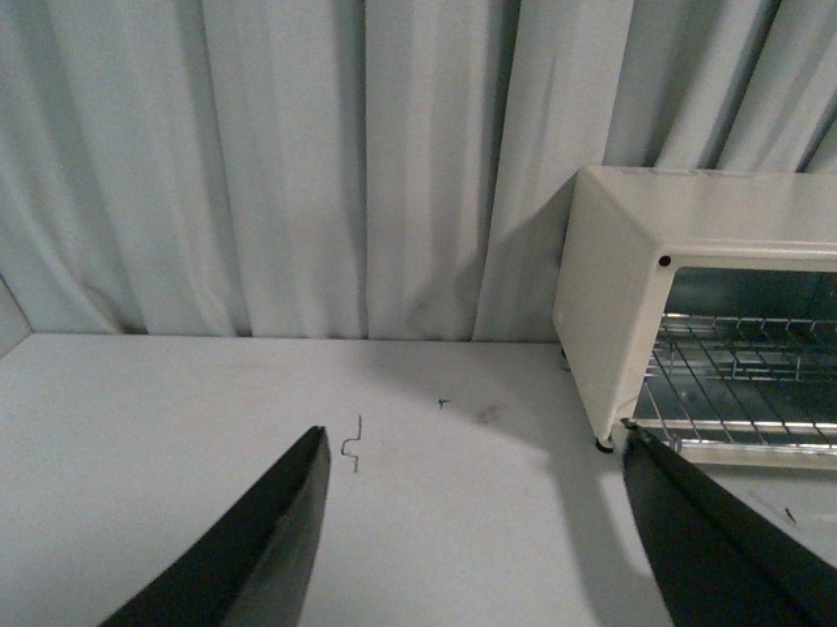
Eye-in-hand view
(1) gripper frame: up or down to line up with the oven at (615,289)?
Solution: down
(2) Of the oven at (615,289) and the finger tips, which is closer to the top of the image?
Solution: the oven at (615,289)
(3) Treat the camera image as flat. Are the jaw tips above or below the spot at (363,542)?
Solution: above
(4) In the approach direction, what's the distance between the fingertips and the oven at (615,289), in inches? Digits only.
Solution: 10.9
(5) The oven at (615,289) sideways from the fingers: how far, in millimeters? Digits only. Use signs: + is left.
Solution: -141
